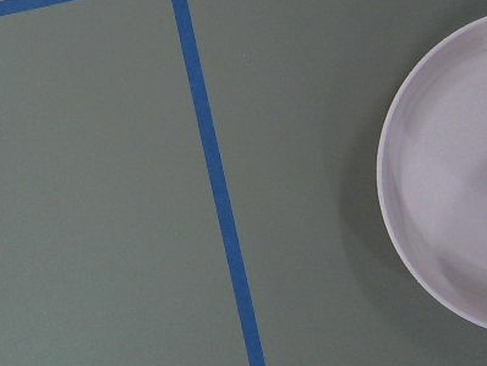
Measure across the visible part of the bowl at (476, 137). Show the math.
Physical size ≈ 18.4 cm
Edges: (476, 21), (476, 323)
Size in pixels = 323 - 21 = 302 px
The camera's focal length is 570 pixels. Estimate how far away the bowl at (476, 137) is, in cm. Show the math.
Distance from the camera = focal length * physical size / size in pixels = 570 * 18.4 / 302 = 34.7 cm
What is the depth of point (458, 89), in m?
0.361
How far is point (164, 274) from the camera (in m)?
0.375
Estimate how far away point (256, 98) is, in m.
0.373
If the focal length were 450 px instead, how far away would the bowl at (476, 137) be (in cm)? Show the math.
Distance from the camera = focal length * physical size / size in pixels = 450 * 18.4 / 302 = 27.4 cm
